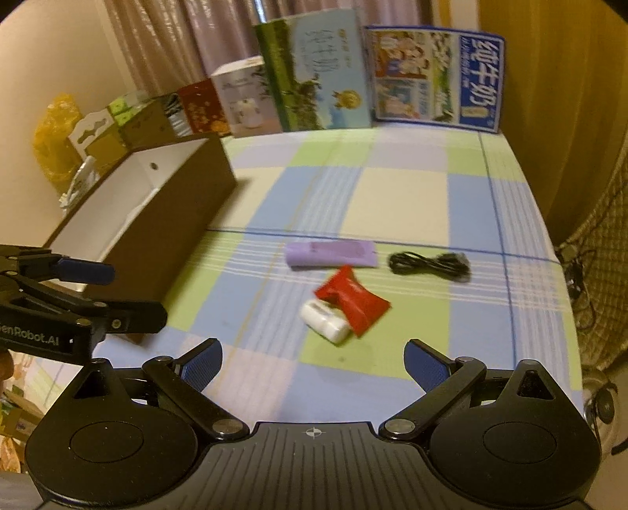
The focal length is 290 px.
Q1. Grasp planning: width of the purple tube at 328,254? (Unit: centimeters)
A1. roughly 3.2 centimeters

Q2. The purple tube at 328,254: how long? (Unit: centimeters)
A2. roughly 11.1 centimeters

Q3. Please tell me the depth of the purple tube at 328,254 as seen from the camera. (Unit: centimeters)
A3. roughly 34.4 centimeters

